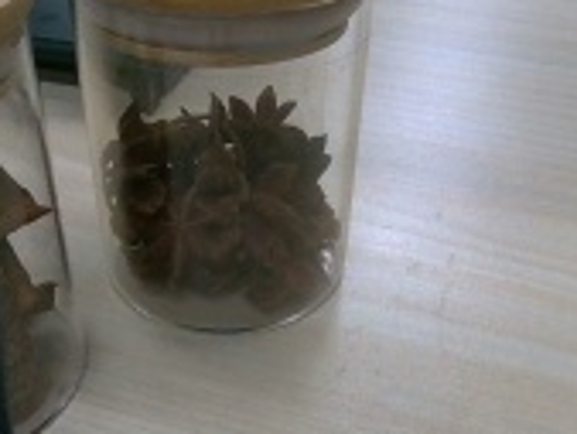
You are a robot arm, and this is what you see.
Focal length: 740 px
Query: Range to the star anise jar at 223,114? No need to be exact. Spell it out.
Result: fifteen centimetres
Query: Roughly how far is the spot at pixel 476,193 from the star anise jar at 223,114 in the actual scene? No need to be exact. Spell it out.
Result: eleven centimetres
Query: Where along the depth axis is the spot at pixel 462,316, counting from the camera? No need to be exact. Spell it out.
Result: nineteen centimetres
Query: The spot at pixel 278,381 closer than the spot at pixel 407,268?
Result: yes
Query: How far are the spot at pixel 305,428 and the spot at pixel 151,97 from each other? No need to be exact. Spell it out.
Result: eight centimetres
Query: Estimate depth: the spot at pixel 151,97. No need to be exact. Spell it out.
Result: fifteen centimetres
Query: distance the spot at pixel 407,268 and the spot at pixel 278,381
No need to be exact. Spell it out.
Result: six centimetres
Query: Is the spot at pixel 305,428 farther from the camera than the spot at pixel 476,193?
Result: no
